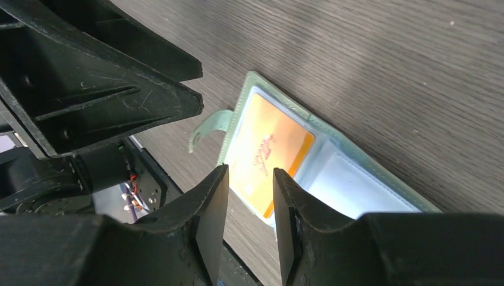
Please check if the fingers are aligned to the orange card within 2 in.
Yep
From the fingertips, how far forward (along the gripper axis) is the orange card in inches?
~1.3 in
